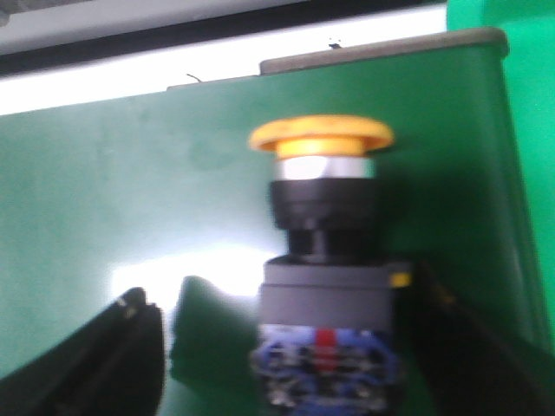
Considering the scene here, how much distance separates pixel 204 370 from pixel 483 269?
89mm

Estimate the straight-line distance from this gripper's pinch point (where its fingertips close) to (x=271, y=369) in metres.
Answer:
0.02

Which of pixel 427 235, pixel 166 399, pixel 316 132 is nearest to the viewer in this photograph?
pixel 166 399

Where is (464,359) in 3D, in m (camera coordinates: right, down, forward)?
(0.033, 0.028, 0.076)

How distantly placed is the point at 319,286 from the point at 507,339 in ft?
0.12

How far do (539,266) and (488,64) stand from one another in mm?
64

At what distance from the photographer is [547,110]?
0.20 metres

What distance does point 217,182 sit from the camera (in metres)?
0.14

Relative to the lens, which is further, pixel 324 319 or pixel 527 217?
pixel 527 217

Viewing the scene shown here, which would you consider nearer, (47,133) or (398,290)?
(398,290)

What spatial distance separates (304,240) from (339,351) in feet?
0.09

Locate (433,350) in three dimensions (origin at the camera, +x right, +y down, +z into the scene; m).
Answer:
(0.029, 0.028, 0.079)

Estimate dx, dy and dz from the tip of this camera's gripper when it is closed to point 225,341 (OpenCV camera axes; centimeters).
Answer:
(-1.8, 1.3, 1.6)

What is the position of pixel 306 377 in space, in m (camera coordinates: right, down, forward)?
(0.007, 0.039, 0.093)

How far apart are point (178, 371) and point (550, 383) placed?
0.07m

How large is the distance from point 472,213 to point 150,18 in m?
0.16

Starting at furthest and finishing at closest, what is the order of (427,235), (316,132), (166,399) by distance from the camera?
(427,235), (316,132), (166,399)

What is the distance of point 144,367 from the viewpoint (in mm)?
76

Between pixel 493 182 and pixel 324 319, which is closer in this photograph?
pixel 324 319

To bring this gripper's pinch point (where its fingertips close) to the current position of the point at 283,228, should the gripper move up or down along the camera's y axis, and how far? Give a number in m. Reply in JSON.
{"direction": "up", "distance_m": 0.024}

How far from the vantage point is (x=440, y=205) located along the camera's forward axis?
13.0cm

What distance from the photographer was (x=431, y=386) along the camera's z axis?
0.237 feet

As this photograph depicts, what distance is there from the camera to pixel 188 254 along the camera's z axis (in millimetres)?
138

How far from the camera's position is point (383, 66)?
0.14 m

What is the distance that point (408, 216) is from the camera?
0.430 feet

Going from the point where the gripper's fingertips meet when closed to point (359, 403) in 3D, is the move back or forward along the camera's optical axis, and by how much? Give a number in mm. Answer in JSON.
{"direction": "back", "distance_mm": 25}

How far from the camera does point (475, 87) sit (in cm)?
13.4
